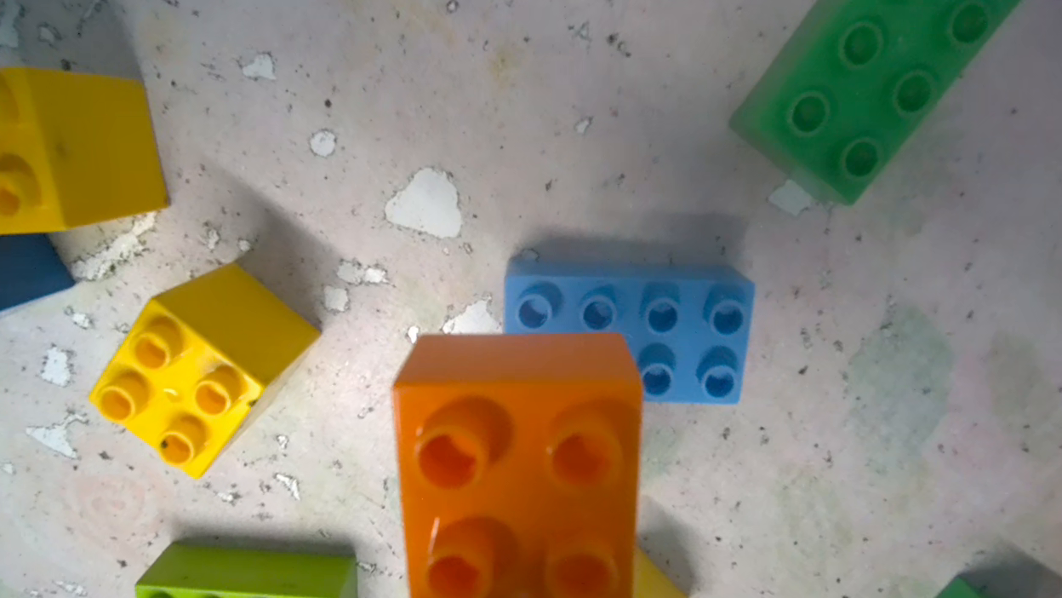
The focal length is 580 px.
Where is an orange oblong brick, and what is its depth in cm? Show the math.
Pixel: (516, 478)
Opposite edges: (407, 568), (632, 566)
Span in the image = √((632 − 407)² + (568 − 566)²) = 225 px
True span ≈ 3.0 cm
Depth = focal length × true span ÷ span in the image = 580 × 3.0 ÷ 225 = 7.7 cm
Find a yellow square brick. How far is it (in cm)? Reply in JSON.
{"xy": [38, 153], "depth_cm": 12.2}
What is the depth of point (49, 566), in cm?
20.0
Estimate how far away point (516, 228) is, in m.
0.161
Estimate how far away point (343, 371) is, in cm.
17.5
